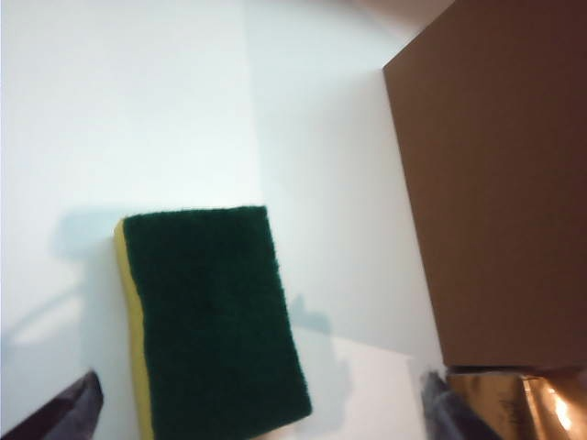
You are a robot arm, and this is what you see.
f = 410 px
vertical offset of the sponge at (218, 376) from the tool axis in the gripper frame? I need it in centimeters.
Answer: It's 6.1 centimetres down in the gripper's frame.
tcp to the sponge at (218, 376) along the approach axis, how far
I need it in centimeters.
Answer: Estimated 5.6 centimetres.
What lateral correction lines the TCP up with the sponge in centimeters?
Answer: Roughly 2.6 centimetres to the left.
